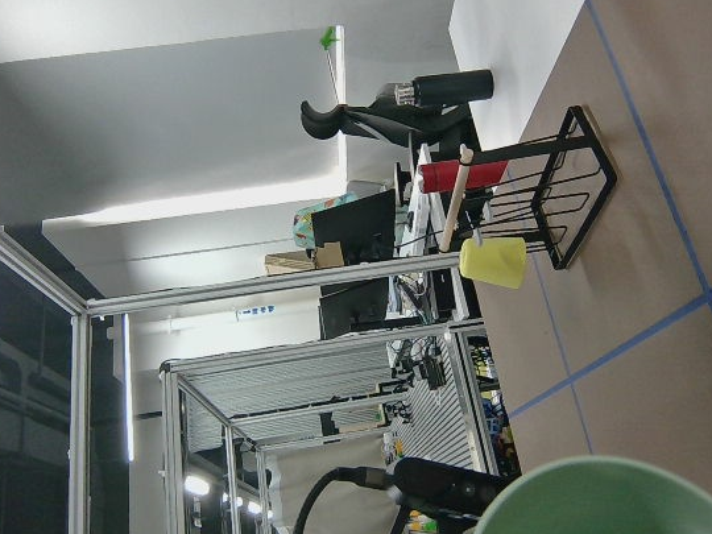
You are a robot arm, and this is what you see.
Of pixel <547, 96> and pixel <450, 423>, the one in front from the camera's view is pixel <547, 96>.
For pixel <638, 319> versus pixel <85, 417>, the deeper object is pixel <85, 417>.
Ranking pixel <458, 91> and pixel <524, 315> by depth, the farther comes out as pixel <458, 91>.
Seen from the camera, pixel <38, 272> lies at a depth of 1.21 m.
